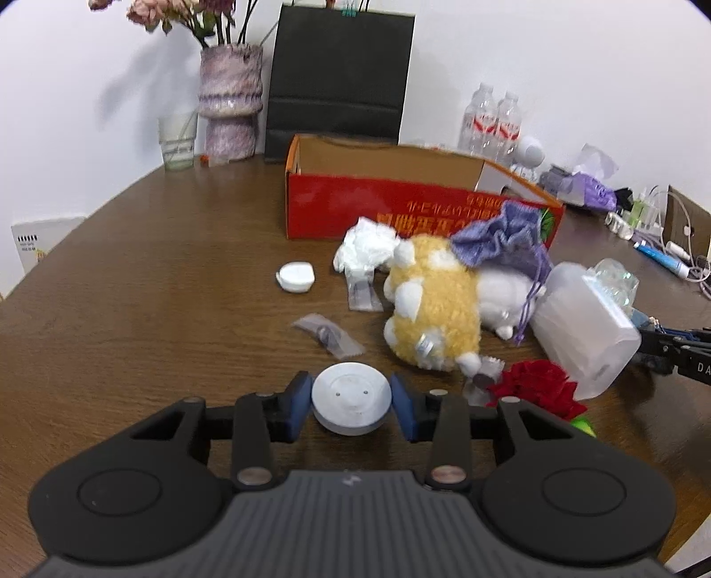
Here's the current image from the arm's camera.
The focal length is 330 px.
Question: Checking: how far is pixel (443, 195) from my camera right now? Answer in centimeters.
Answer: 32.0 centimeters

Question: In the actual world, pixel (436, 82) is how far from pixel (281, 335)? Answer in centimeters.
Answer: 69.3 centimeters

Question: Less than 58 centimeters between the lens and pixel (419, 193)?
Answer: Yes

